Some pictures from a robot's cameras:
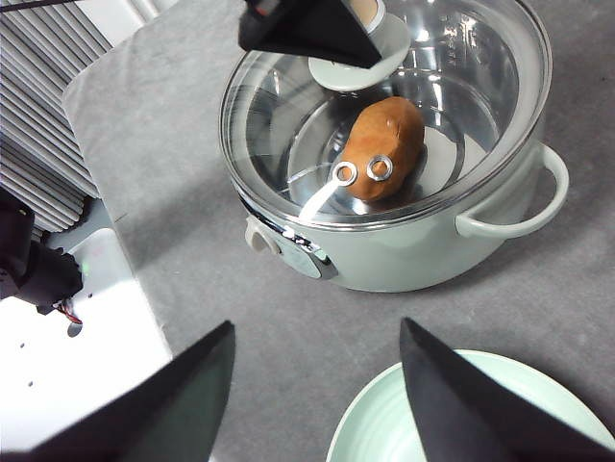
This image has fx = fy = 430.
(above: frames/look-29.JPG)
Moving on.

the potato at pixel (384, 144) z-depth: 33.4 centimeters.
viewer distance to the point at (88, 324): 47.0 centimeters.
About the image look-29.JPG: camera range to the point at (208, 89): 58.9 centimeters.
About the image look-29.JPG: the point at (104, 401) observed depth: 42.4 centimeters.
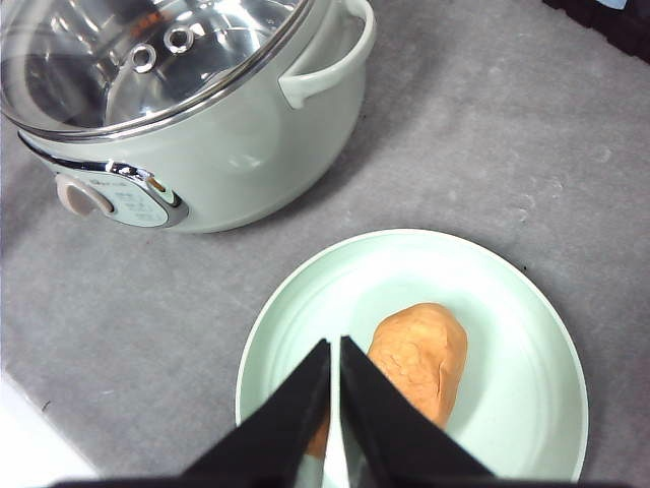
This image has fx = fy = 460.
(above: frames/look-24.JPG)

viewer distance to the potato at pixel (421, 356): 23.9 centimeters.
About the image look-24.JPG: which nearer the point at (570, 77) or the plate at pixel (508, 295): The plate at pixel (508, 295).
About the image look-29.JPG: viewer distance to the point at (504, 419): 7.6 centimeters.
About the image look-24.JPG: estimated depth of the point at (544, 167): 33.0 centimeters.
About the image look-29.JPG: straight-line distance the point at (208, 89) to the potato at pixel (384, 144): 34.6 centimeters.
